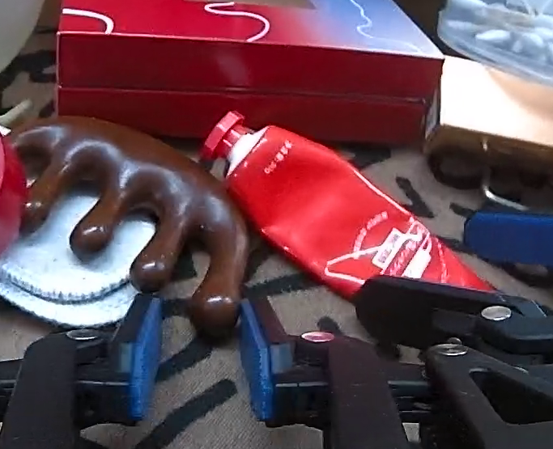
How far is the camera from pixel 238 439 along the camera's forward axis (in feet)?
0.491

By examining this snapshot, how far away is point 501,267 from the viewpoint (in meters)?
0.214

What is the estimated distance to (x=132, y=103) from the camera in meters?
0.197

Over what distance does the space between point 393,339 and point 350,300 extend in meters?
0.022

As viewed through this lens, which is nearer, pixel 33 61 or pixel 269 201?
pixel 269 201

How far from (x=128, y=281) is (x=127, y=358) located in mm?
67

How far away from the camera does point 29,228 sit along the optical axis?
165 millimetres

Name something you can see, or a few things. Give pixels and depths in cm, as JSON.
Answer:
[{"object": "red box", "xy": [227, 53], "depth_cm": 19.6}, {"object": "brown wooden comb", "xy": [130, 200], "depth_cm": 17.9}]

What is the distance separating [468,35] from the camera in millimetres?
228

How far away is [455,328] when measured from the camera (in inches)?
5.76

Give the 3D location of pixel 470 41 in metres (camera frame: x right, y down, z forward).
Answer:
(0.079, -0.071, 0.227)

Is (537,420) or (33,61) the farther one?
(33,61)

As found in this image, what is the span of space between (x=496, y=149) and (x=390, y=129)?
0.143 feet

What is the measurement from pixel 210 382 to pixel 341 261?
0.185 ft

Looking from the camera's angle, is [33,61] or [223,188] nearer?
[223,188]

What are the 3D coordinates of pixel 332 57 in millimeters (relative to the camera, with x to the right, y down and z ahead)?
(20, -58, 206)

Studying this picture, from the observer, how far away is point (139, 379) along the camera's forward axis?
0.103 m

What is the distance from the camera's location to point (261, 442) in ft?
0.493
